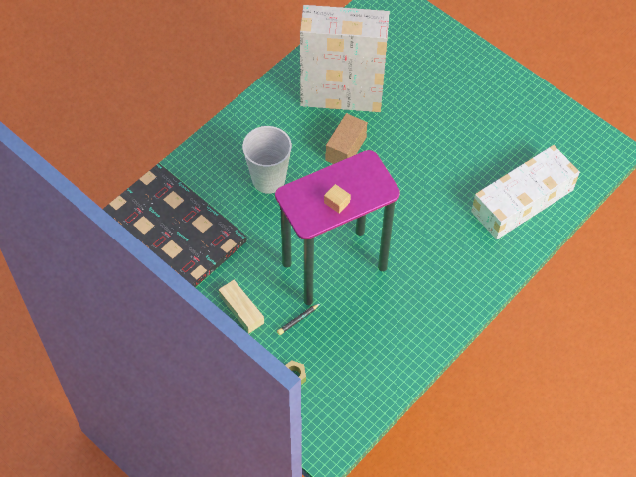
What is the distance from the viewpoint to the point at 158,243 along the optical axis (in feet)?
7.106

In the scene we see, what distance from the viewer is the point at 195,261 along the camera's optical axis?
2.148m

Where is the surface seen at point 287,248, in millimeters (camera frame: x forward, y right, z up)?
(2108, -53, -18)

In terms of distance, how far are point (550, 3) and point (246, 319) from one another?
71.32 inches

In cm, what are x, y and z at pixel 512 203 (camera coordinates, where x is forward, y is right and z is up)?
(216.6, 35.2, 6.4)

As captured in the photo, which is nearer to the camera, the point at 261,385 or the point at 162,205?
the point at 261,385

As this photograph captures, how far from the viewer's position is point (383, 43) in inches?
85.11

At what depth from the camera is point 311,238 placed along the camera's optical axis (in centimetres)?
192.1

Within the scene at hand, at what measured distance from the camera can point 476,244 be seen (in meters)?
2.195

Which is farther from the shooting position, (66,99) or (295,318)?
(66,99)

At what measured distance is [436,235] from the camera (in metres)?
2.205

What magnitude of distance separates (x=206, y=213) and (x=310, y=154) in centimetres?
24.2

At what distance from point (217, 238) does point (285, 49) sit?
1335 millimetres

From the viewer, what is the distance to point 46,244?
1.795m

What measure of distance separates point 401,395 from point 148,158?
1.388 meters

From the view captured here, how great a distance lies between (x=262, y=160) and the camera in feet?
7.406

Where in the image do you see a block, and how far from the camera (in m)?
[241,306], 2.099 m
